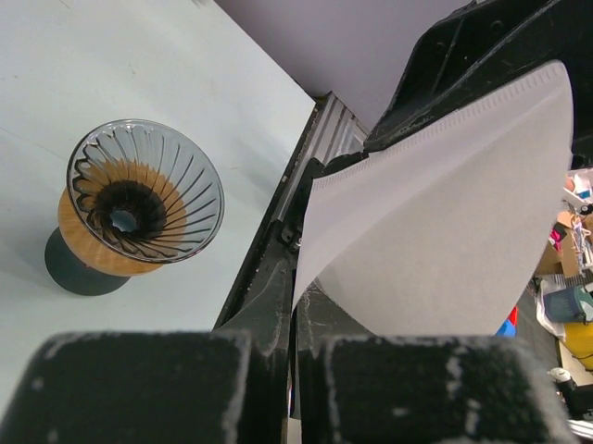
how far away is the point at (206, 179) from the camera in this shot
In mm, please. ~300 mm
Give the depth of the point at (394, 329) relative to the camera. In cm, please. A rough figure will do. ~12 cm
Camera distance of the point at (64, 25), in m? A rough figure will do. ~0.46 m
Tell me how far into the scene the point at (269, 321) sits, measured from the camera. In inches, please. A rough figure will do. ~3 in
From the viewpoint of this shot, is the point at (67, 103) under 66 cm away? Yes
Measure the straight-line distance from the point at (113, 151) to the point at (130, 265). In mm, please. ~89 mm
